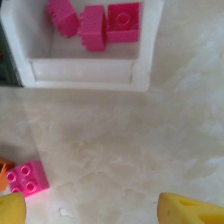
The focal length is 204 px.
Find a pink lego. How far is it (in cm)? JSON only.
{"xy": [27, 178], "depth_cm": 19.6}
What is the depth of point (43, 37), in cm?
21.2
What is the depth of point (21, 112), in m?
0.231
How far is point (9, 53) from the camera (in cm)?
17.9
